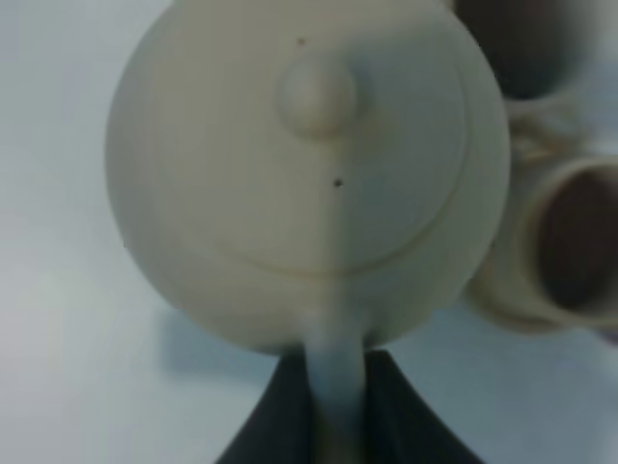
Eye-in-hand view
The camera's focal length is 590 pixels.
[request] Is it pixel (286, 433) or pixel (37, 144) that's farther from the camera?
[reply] pixel (37, 144)
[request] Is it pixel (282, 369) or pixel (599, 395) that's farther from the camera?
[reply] pixel (599, 395)
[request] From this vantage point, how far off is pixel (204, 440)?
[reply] 22.6 cm
